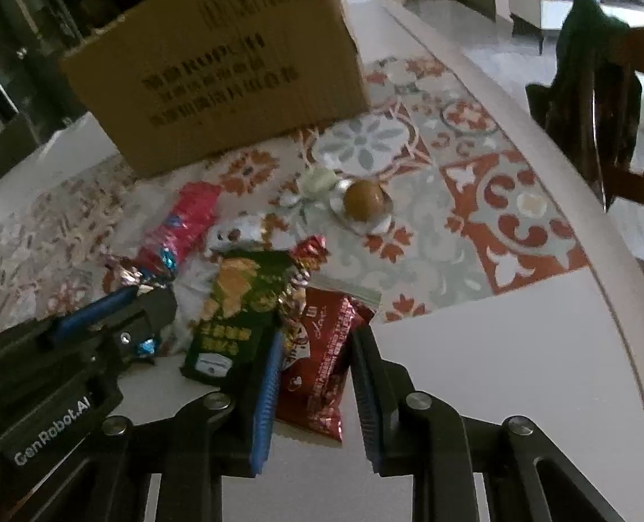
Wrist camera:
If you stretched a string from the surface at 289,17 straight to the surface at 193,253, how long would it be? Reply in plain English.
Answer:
The straight-line distance between the surface at 289,17 and the surface at 193,253 is 0.176 m.
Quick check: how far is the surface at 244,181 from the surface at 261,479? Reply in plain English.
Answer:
The distance separating the surface at 244,181 and the surface at 261,479 is roughly 0.206 m.
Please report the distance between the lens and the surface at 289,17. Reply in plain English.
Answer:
Looking through the camera, the surface at 289,17 is about 0.189 m away.
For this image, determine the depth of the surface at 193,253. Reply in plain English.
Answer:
The estimated depth of the surface at 193,253 from the camera is 0.227 m.
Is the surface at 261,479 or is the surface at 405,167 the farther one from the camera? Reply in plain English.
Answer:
Of the surface at 261,479 and the surface at 405,167, the more remote from the camera is the surface at 405,167.
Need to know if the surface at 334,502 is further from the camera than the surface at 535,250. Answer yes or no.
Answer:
No.
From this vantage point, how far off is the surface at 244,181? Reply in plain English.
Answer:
The camera is separated from the surface at 244,181 by 0.257 m.
